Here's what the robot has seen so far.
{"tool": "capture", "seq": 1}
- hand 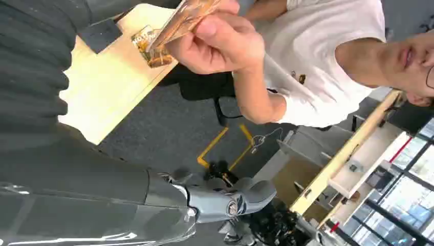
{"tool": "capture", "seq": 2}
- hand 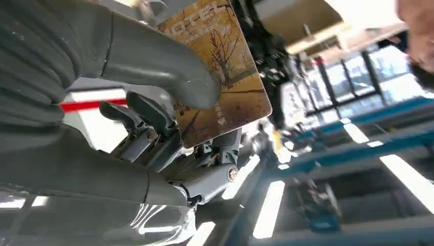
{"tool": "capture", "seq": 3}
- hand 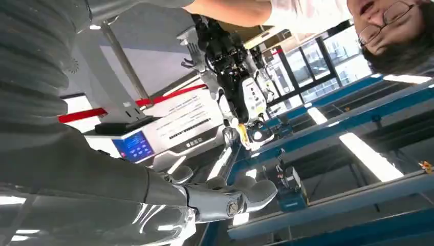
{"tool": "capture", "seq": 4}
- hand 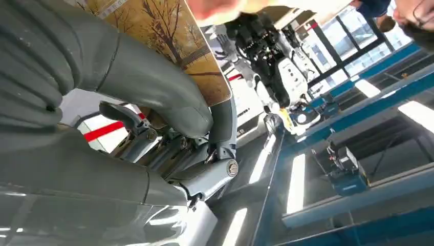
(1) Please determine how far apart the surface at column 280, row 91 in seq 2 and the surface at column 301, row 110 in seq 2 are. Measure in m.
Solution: ~0.25 m
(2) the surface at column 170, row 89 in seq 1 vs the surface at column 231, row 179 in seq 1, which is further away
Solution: That would be the surface at column 231, row 179 in seq 1.
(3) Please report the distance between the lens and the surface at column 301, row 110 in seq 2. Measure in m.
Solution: Approximately 1.91 m.
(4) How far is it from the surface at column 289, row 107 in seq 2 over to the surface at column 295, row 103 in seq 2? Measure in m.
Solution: roughly 0.08 m
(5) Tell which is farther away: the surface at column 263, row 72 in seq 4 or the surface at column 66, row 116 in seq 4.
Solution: That's the surface at column 66, row 116 in seq 4.
